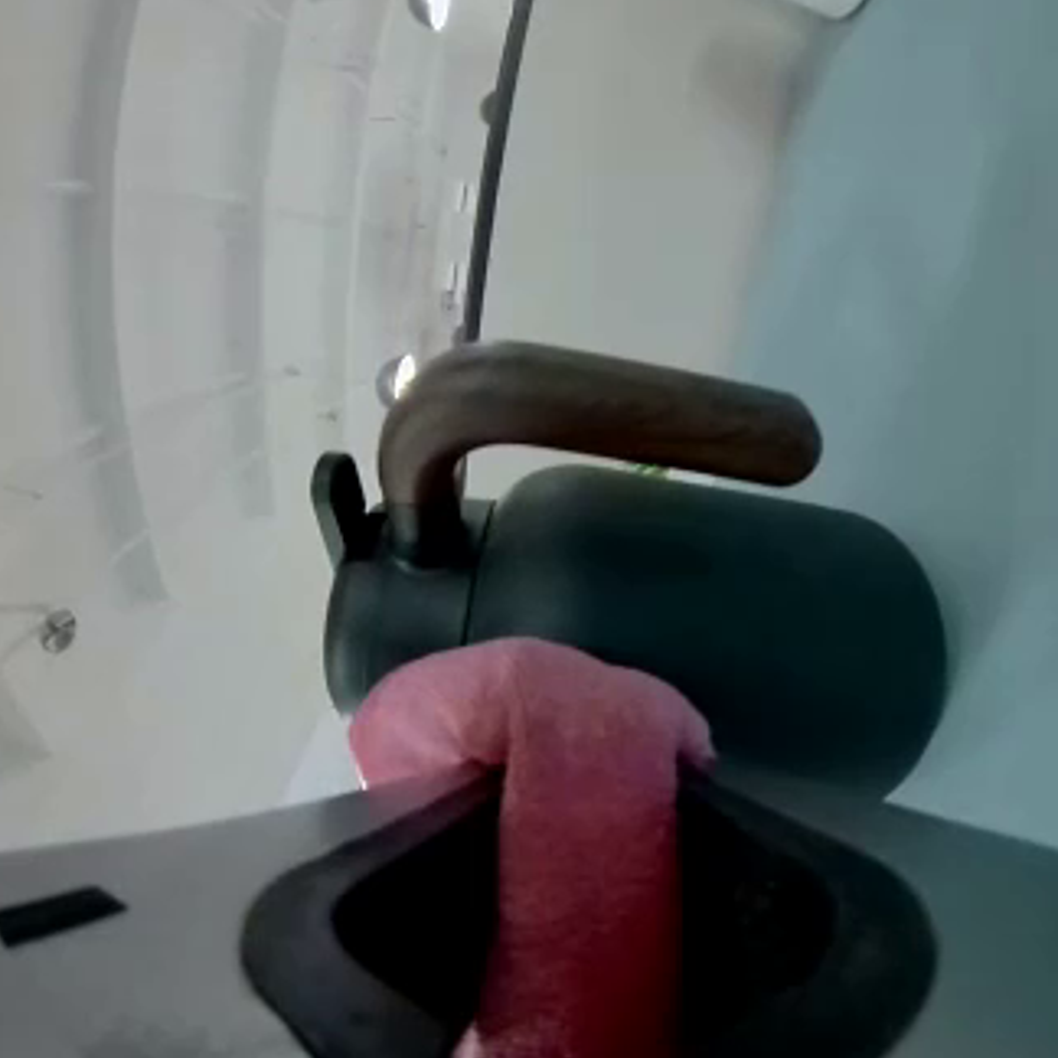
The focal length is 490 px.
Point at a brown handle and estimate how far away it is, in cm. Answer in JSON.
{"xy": [609, 409], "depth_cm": 10.9}
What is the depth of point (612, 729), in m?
0.088
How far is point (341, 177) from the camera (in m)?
3.714
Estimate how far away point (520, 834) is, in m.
0.076
